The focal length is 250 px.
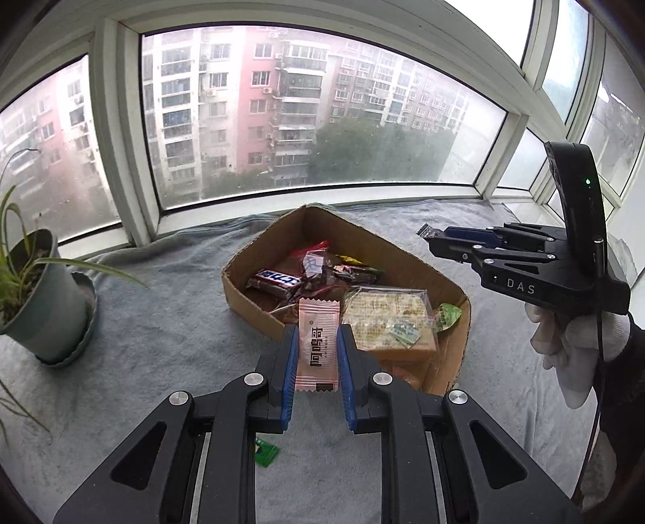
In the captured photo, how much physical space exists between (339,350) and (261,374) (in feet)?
0.125

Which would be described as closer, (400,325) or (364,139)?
(400,325)

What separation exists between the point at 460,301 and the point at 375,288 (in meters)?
0.119

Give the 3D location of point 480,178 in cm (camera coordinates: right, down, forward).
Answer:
(50.9, -28.0, 61.8)

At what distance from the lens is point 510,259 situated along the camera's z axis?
13.3cm

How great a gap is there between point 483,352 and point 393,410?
1.061ft

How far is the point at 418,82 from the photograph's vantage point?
13.13 inches

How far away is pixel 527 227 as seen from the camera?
17.5 cm

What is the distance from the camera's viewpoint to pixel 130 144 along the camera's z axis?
0.677ft

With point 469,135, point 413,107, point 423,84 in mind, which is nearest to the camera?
point 423,84

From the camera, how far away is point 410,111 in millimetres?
382

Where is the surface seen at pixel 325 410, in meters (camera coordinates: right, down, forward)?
(0.007, 0.143, 0.219)

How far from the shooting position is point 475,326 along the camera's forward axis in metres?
0.316

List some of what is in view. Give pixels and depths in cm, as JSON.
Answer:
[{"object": "pink candy packet", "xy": [317, 343], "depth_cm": 12.0}]

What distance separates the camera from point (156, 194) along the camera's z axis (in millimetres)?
309

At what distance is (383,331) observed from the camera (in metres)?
0.245

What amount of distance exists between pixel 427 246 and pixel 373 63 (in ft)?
1.090

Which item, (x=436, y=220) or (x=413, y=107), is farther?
(x=436, y=220)
